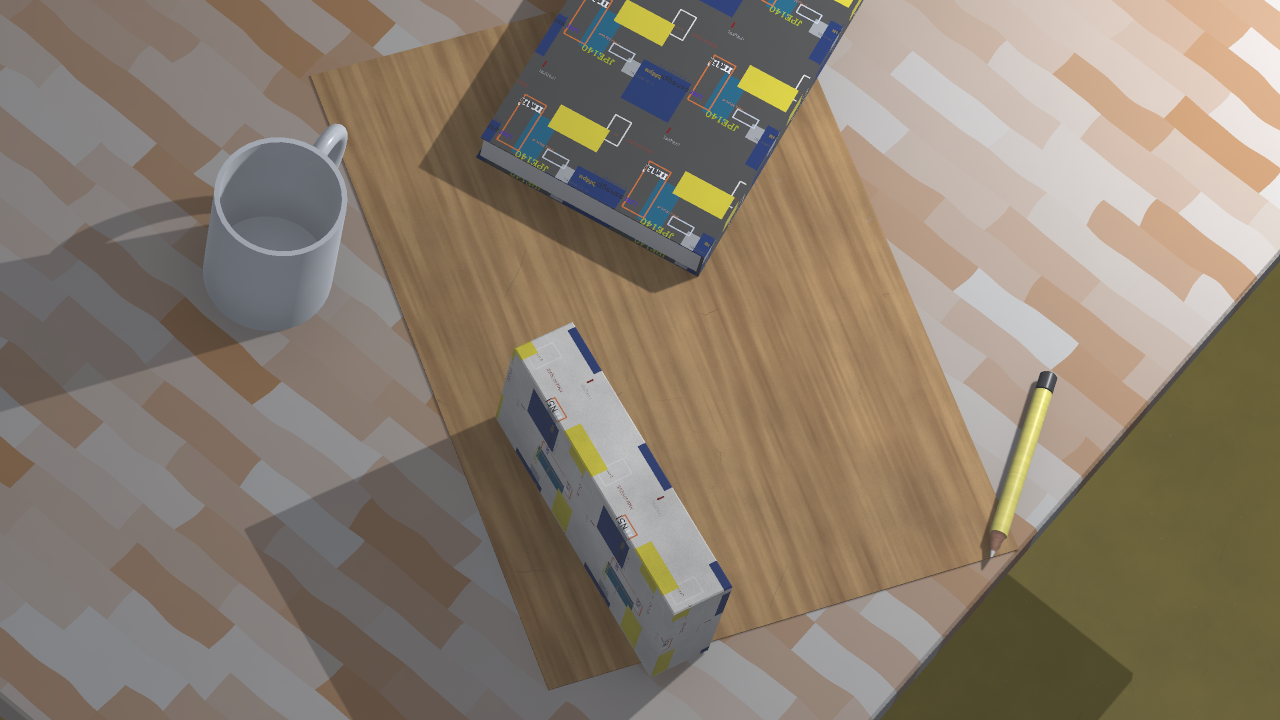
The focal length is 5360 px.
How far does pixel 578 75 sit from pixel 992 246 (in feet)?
0.845

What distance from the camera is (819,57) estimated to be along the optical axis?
121.74 inches

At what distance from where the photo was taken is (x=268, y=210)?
3017 millimetres

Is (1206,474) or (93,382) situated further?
(1206,474)

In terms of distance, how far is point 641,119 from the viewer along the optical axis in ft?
10.035

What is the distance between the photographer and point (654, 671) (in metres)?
2.930

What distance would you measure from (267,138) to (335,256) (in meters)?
0.077

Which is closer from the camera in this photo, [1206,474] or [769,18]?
[769,18]

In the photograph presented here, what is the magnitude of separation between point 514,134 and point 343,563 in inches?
10.84

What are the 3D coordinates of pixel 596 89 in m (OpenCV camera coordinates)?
(-0.025, -0.154, 3.063)

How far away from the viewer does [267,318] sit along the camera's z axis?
2.983m

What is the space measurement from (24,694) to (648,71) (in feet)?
1.696

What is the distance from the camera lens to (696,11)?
3094 mm

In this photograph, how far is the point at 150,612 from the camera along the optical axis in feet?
9.563

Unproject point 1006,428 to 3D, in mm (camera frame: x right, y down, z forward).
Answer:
(207, 39, 3035)

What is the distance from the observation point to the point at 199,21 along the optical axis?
3.076 meters
